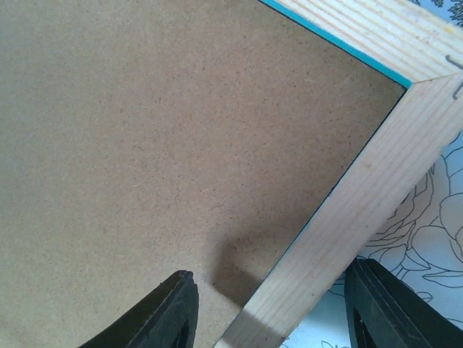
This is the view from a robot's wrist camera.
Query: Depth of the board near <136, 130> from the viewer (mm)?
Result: 122 millimeters, roughly.
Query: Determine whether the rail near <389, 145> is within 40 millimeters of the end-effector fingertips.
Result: no
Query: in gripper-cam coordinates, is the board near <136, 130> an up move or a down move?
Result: The answer is up.
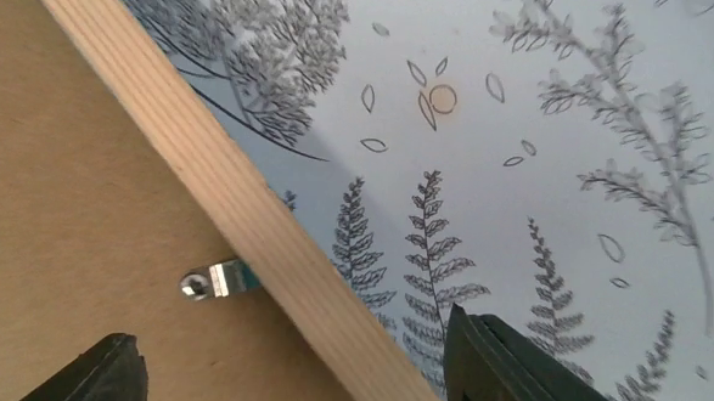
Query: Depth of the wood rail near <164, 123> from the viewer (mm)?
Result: 118 millimeters, roughly.
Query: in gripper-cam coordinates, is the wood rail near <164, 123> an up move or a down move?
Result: The answer is up.
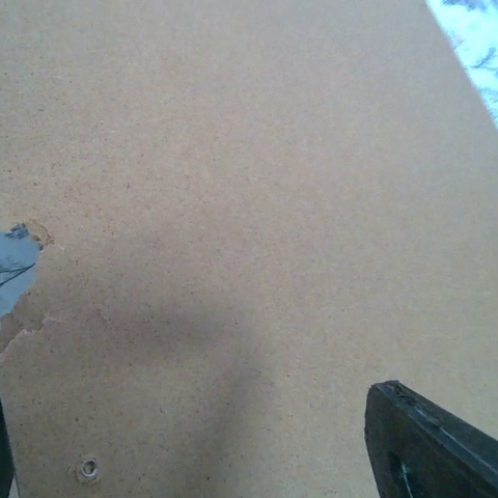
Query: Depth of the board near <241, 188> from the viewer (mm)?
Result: 179 millimeters, roughly.
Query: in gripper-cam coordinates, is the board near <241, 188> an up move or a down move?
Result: The answer is up.
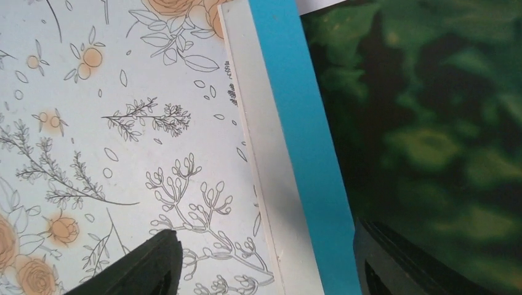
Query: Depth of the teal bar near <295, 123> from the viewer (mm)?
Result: 117 millimeters, roughly.
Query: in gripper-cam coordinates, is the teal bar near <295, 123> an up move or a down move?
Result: The answer is up.
